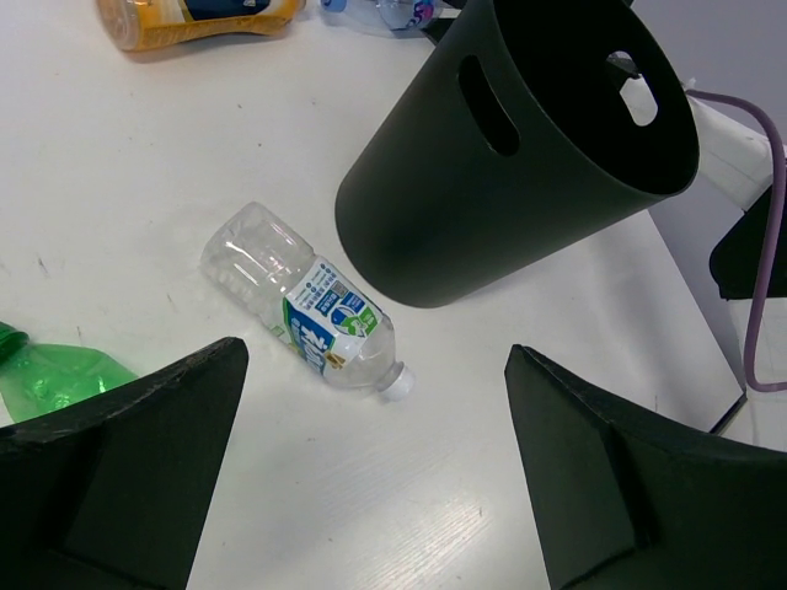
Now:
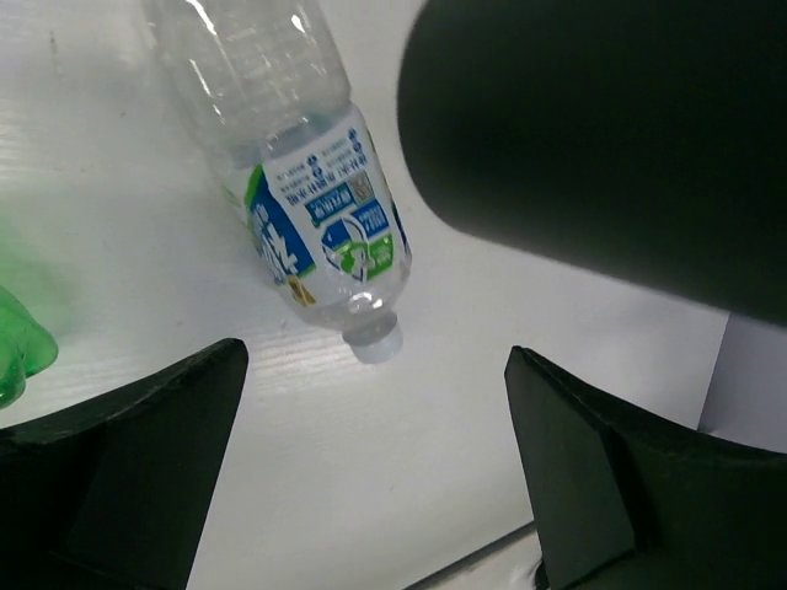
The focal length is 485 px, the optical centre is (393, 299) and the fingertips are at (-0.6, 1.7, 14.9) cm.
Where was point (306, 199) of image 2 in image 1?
[314, 304]
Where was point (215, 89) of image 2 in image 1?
[250, 271]
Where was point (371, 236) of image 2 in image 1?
[358, 311]
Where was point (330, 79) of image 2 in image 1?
[300, 246]
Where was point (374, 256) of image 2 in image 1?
[365, 321]
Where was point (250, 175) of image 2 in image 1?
[281, 305]
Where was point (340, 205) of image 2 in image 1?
[332, 301]
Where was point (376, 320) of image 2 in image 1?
[389, 367]
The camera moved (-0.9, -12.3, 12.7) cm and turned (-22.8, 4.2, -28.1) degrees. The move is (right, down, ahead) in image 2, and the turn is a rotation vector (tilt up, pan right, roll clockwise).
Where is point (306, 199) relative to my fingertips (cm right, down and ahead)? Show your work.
Same point in image 1: (314, 304)
Lens distortion: small
Without the rotation = (314, 304) rotated by (22.8, -4.2, 28.1) degrees = (327, 54)
Shift in y = 54 - 199 = -145 px
Pixels from centre = 54 - 299 = -245 px
Depth = (focal length * move down - pixels from centre * move ahead) / shift = (485 * (-12.3) - (-245) * 12.7) / (-145) = (-5965.5 - (-3111.5)) / (-145) = -2854 / (-145) = 19.7 cm
Right of the camera = (x - centre x) * depth / focal length = (306 - 393) * 19.7 / 485 = -3.5 cm
Down from the camera = (y - centre y) * depth / focal length = (199 - 299) * 19.7 / 485 = -4.1 cm
From the fingertips = (right, down, depth) - fingertips = (-3.5, -4.1, 19.7) - (-0.6, 1.7, 14.9) = (-2.9, -5.8, 4.8) cm
Would the fingertips close on that exact spot? no
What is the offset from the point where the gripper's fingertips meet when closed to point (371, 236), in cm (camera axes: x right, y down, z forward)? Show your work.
Same point in image 1: (358, 311)
Lens distortion: small
Without the rotation = (358, 311) rotated by (22.8, -4.2, 28.1) degrees = (367, 87)
Shift in y = 87 - 236 = -149 px
Pixels from centre = 87 - 299 = -212 px
Depth = (focal length * move down - pixels from centre * move ahead) / shift = (485 * (-12.3) - (-212) * 12.7) / (-149) = (-5965.5 - (-2692.4)) / (-149) = -3273.1 / (-149) = 22.0 cm
Right of the camera = (x - centre x) * depth / focal length = (371 - 393) * 22.0 / 485 = -1.0 cm
Down from the camera = (y - centre y) * depth / focal length = (236 - 299) * 22.0 / 485 = -2.9 cm
From the fingertips = (right, down, depth) - fingertips = (-1.0, -2.9, 22.0) - (-0.6, 1.7, 14.9) = (-0.4, -4.6, 7.1) cm
Would the fingertips close on that exact spot? no
